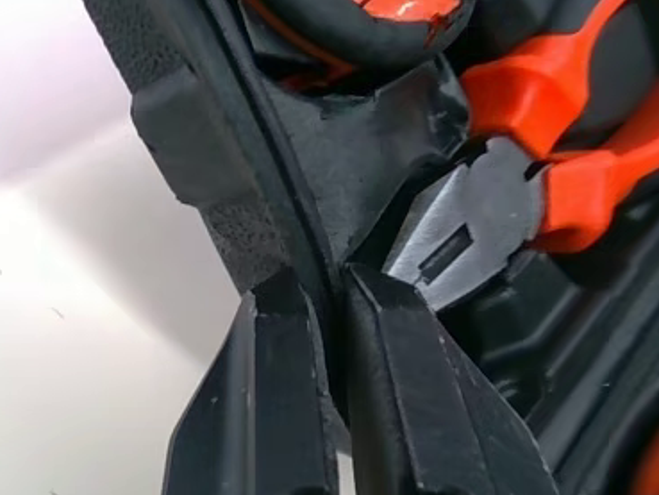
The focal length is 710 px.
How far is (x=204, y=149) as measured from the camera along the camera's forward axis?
95 millimetres

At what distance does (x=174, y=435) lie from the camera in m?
0.07

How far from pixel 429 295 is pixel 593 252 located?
0.06 m

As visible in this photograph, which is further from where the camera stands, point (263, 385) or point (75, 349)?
point (75, 349)

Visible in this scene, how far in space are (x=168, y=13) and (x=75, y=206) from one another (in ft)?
0.42

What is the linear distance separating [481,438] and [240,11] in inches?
2.43

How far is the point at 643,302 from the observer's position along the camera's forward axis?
0.484 feet

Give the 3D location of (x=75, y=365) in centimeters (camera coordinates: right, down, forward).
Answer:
(-5.9, 2.8, 16.0)

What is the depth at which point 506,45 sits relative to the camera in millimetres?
142

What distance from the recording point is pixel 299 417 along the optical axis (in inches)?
2.59

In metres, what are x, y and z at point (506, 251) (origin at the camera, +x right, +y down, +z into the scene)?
(0.032, 0.001, 0.131)

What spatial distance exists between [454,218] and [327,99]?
0.03m

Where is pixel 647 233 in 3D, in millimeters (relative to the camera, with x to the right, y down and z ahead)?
(69, -3, 160)

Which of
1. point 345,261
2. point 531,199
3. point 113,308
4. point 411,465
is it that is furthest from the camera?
point 113,308

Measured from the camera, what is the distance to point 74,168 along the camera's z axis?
0.700 feet

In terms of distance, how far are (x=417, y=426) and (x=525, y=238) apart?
7.8cm

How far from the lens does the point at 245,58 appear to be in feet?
0.29

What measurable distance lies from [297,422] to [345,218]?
47mm

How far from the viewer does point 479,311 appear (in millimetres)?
130

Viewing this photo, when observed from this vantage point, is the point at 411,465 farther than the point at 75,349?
No

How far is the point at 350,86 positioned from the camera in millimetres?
113

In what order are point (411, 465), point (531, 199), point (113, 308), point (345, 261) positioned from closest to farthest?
point (411, 465) → point (345, 261) → point (531, 199) → point (113, 308)

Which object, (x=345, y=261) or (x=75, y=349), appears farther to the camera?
(x=75, y=349)
